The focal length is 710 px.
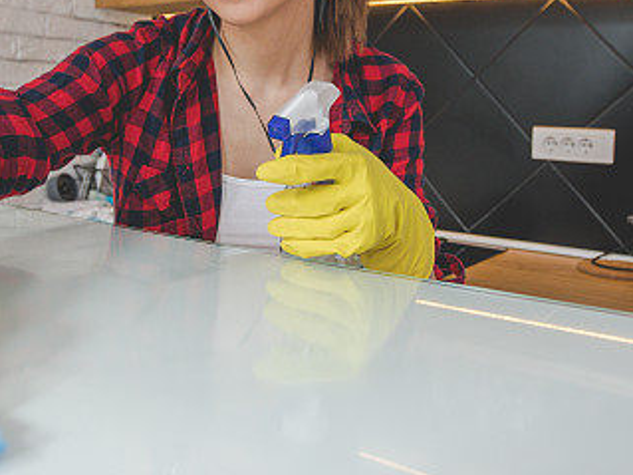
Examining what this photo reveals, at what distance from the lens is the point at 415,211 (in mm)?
987

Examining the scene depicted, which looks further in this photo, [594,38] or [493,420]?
[594,38]

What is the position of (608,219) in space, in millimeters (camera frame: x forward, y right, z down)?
(1950, 792, -60)

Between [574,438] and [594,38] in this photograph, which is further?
[594,38]

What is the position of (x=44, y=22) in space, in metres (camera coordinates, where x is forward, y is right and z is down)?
(2.42, -0.97, -0.77)

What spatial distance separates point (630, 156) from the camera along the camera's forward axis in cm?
188

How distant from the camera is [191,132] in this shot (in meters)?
1.23

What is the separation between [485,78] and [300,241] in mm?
1439

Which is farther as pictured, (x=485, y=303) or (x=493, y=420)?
(x=485, y=303)

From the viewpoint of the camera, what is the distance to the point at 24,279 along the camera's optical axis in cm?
54

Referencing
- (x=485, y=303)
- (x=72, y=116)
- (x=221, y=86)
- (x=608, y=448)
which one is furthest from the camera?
(x=221, y=86)

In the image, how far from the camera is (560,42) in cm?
194

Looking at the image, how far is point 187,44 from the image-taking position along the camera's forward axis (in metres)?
1.25

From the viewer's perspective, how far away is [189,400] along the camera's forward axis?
13.2 inches

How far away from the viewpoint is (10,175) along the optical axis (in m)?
0.93

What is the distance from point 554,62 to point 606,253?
1.78 feet

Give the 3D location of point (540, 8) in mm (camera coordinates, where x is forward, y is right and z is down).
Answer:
(1962, 639, -658)

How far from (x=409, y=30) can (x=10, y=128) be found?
5.04 ft

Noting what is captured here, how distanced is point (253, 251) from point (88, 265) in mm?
153

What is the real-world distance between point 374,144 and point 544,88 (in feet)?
2.93

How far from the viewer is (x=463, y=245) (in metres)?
2.14

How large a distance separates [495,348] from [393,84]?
1.00 meters

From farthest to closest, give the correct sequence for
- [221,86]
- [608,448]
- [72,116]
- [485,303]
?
[221,86]
[72,116]
[485,303]
[608,448]
